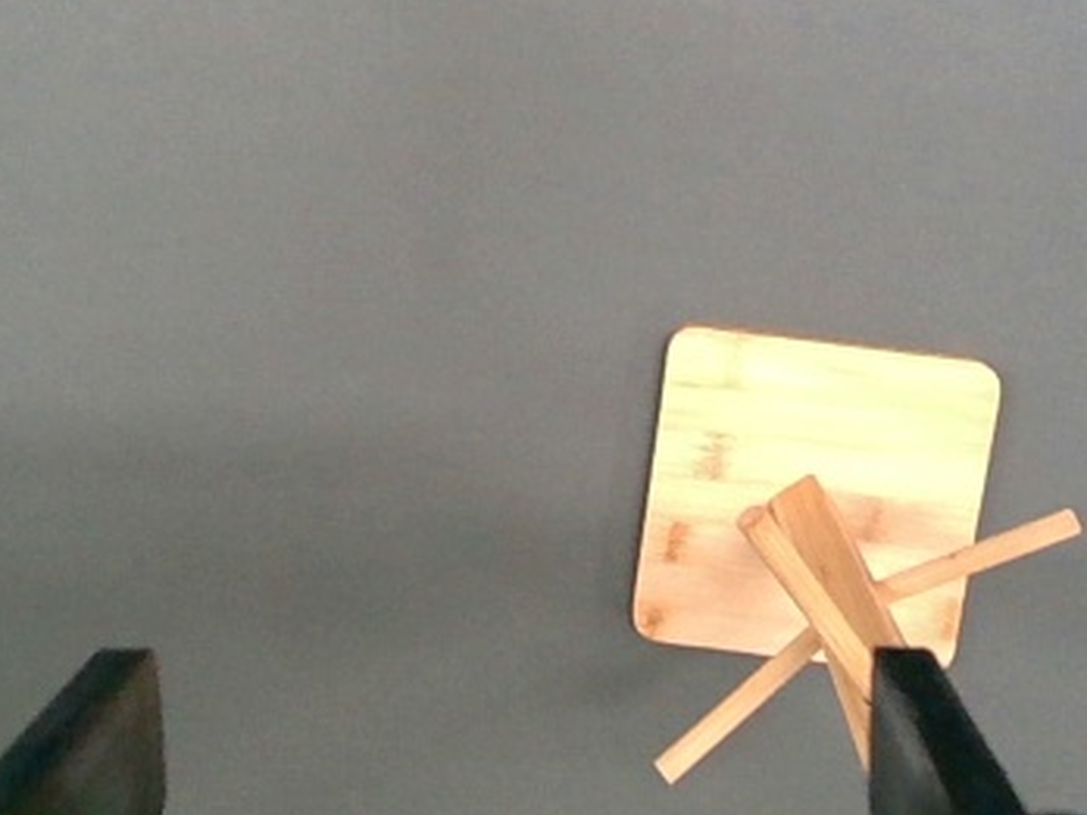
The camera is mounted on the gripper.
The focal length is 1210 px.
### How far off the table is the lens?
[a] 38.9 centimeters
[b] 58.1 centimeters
[b] 58.1 centimeters

